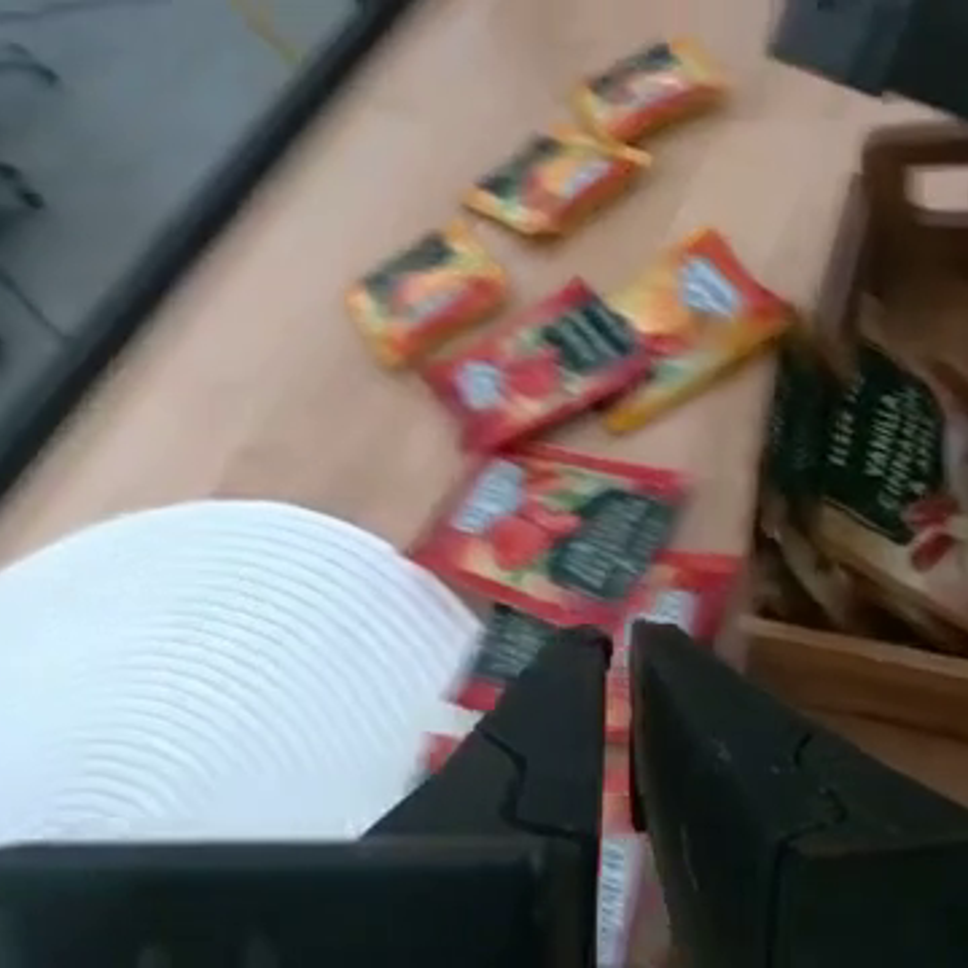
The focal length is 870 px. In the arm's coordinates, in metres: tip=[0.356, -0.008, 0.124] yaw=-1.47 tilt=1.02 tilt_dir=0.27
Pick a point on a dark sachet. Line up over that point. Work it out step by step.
Dark sachet: pixel (880, 485)
Spot straight below the gripper: (709, 887)
Error right in the picture: about 0.052 m
Error up in the picture: about 0.066 m
Picture right, in the arm's axes = (cos(yaw), sin(yaw)) = (cos(-1.47), sin(-1.47)) = (0.101, -0.995)
Picture up, in the arm's axes = (-sin(yaw), cos(yaw)) = (0.995, 0.101)
Move = error right * picture right + error up * picture up = 0.052 * (0.101, -0.995) + 0.066 * (0.995, 0.101) = (0.071, -0.045) m
Target = tip + move = (0.356, -0.008) + (0.071, -0.045) = (0.427, -0.053) m
Length of the move = sqrt(0.071^2 + (-0.045)^2) = 0.084 m
Lined up already (within 0.02 m)? 0.084 >= 0.02, so no
